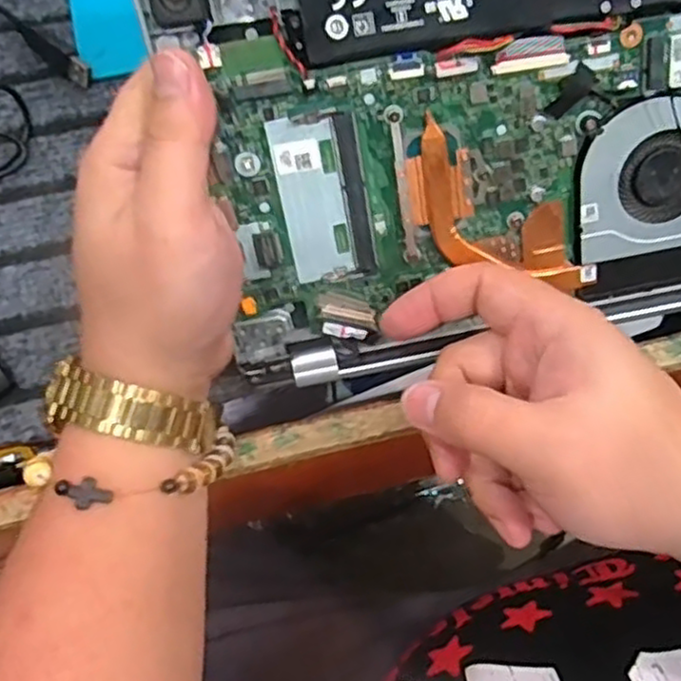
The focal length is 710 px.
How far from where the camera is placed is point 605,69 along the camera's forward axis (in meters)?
0.280

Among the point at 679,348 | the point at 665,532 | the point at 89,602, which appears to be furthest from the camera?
the point at 679,348

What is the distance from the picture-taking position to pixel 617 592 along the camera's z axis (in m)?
0.381

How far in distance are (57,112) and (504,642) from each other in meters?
0.365

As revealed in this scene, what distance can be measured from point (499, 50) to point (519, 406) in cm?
13.9

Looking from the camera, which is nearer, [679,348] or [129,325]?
[129,325]

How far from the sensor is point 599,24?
0.269 metres

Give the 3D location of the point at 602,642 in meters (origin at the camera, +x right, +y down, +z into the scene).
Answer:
(0.128, 0.146, 0.340)

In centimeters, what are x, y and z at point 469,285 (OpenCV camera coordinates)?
(5.5, -2.3, 29.2)

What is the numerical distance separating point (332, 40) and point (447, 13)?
4.4cm

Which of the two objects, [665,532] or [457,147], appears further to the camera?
[457,147]

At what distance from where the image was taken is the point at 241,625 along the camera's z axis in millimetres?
513

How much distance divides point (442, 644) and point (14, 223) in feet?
1.039

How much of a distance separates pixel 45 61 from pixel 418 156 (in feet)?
0.740

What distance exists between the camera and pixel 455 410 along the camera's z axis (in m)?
0.261

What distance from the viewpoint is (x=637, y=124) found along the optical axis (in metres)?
0.289

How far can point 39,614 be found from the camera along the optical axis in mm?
265

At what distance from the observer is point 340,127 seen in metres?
0.282

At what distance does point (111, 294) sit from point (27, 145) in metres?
0.159

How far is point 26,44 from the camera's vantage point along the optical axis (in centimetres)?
40.0

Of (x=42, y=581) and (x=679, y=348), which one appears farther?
(x=679, y=348)

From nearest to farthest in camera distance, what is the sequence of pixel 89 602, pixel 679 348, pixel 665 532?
pixel 665 532 → pixel 89 602 → pixel 679 348

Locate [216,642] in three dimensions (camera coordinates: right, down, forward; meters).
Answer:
(-0.082, 0.206, 0.503)
